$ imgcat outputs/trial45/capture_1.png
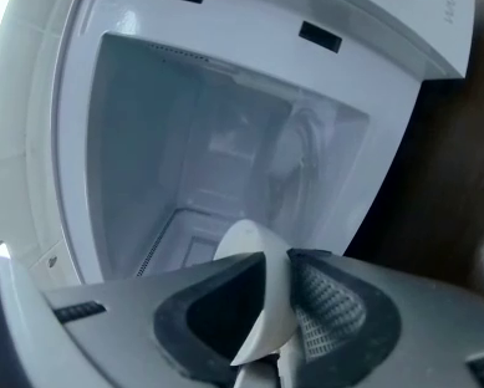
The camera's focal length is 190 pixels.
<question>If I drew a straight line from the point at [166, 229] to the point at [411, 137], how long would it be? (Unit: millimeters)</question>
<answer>About 392 mm</answer>
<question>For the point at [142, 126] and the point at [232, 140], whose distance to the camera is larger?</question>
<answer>The point at [232, 140]</answer>
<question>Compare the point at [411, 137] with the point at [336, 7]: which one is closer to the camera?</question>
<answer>The point at [336, 7]</answer>
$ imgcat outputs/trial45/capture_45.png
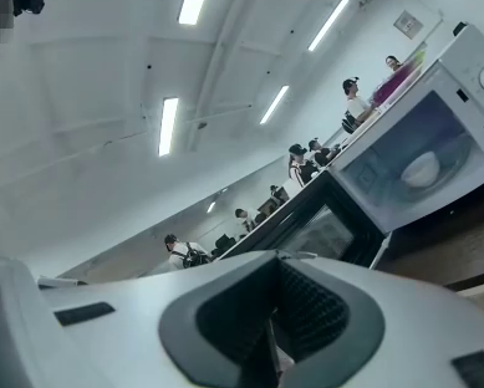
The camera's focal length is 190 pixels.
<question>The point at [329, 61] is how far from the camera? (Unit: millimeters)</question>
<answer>About 3422 mm</answer>
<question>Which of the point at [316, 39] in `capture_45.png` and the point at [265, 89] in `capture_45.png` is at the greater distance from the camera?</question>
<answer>The point at [265, 89] in `capture_45.png`</answer>
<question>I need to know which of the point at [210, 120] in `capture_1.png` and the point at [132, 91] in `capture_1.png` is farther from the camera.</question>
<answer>The point at [210, 120] in `capture_1.png`</answer>
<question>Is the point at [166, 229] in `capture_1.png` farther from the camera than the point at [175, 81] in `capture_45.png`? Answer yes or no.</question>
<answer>No</answer>
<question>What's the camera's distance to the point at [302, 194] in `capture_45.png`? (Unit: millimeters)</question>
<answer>About 395 mm</answer>
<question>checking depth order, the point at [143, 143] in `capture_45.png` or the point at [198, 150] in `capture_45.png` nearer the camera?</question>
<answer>The point at [143, 143] in `capture_45.png`</answer>
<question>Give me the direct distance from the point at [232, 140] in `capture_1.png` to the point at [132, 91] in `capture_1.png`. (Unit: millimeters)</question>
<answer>About 253 mm</answer>
